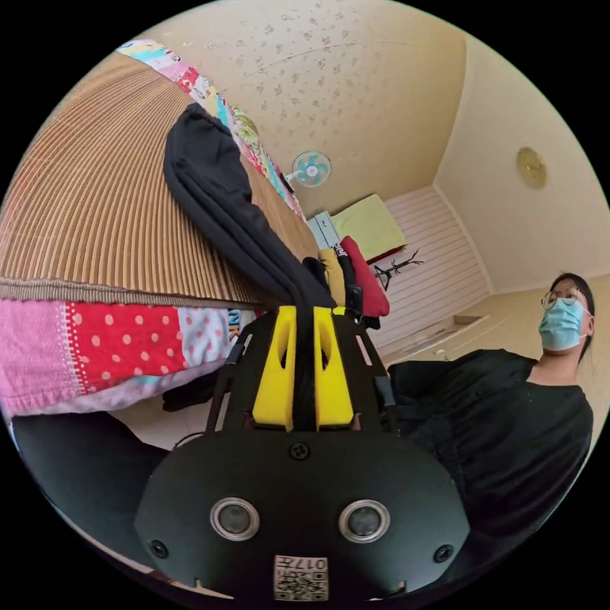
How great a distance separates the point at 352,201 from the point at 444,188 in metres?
1.924

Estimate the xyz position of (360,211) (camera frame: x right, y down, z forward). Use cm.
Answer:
(88.2, -150.9, 259.8)

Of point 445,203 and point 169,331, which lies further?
point 445,203

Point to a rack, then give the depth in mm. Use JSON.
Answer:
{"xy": [387, 271], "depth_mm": 2677}

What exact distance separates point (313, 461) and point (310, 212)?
2976 millimetres

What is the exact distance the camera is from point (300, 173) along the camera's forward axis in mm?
1551

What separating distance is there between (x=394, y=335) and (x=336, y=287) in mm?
2464

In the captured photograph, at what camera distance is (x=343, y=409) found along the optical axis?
2.47 inches

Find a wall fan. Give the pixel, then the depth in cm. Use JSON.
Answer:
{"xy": [312, 167], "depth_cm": 149.5}

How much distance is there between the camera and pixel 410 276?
2681mm

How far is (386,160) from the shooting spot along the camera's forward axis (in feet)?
6.149

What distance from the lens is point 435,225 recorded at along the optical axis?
100.83 inches

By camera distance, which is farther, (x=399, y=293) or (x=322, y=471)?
(x=399, y=293)

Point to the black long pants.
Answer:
(220,189)

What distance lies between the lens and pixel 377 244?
8.324 ft

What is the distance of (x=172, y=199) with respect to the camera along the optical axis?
21.1cm

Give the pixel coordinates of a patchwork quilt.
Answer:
(102, 355)

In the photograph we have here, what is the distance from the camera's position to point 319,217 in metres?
2.648

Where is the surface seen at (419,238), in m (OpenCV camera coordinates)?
(1.994, -1.184, 2.650)

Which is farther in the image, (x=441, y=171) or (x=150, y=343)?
(x=441, y=171)

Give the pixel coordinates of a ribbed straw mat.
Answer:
(95,209)

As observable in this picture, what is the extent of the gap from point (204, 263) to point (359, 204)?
3.012 meters
